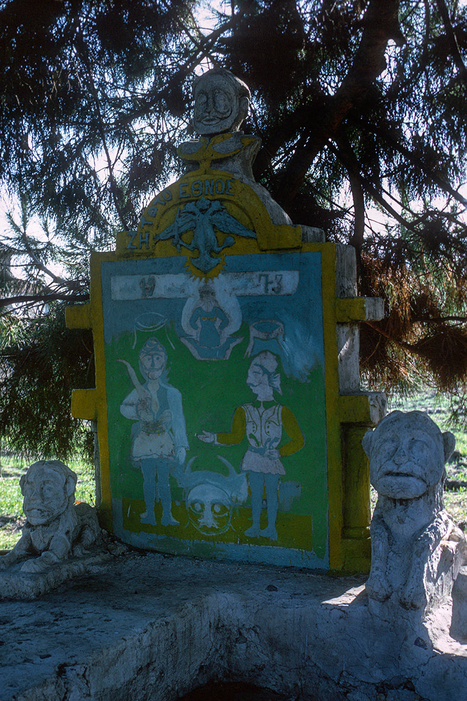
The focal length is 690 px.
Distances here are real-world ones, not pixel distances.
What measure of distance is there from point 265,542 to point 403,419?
1.05 meters

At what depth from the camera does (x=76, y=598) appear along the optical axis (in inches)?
120

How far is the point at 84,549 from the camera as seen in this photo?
3506mm

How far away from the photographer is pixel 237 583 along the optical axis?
10.3 ft

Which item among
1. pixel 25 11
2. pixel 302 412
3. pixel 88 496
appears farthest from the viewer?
pixel 88 496

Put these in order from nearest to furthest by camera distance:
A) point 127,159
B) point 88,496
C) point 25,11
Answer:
point 25,11
point 127,159
point 88,496

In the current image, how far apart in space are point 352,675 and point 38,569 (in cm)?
148

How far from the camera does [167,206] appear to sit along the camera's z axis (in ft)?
12.2

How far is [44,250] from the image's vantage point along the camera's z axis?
17.7ft

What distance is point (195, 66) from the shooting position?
503 cm

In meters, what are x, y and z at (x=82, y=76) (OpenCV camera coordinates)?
(-1.06, -1.91, 4.82)

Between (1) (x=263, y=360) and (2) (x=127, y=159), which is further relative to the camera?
(2) (x=127, y=159)

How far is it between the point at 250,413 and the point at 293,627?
104cm

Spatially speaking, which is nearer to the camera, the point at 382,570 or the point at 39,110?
the point at 382,570

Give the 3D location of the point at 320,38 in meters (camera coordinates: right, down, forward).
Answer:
(0.62, -2.22, 4.91)

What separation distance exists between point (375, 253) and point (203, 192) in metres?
1.70

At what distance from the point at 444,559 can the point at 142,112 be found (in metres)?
3.81

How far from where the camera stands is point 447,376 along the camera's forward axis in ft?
15.4

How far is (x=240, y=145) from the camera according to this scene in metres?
3.57

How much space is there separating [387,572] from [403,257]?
260 centimetres

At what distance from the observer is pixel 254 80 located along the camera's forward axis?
16.3 feet

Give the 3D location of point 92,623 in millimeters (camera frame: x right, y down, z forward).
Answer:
(-562, 1087, 2748)

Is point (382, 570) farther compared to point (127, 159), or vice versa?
point (127, 159)
